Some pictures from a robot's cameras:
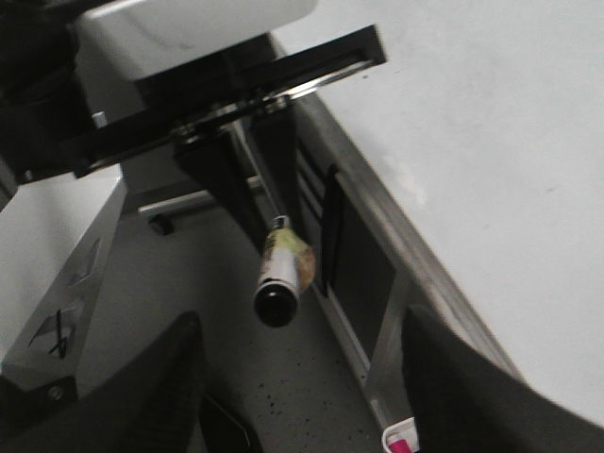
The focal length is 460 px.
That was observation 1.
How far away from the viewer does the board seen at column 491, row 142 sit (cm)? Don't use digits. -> twenty-eight centimetres
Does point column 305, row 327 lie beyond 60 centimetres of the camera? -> yes
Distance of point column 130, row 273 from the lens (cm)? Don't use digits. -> one hundred thirty-five centimetres
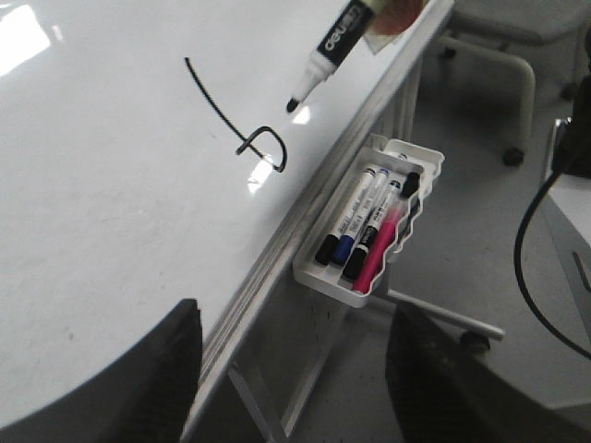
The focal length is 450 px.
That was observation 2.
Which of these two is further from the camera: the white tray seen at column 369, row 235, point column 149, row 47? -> the white tray seen at column 369, row 235
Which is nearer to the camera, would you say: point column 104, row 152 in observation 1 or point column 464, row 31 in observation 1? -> point column 104, row 152 in observation 1
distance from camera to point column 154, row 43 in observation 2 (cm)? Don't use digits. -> twenty-nine centimetres
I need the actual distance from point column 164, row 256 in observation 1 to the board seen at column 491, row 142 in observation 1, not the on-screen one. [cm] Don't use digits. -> one hundred twenty-one centimetres
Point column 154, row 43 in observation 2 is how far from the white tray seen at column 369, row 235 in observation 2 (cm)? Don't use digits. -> thirty centimetres
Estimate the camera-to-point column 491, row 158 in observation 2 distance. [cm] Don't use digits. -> one hundred fifty-eight centimetres
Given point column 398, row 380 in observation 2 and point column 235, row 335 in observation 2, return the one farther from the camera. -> point column 235, row 335 in observation 2
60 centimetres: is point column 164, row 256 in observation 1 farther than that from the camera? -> yes
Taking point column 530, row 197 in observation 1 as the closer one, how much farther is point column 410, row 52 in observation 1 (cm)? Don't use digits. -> eight centimetres
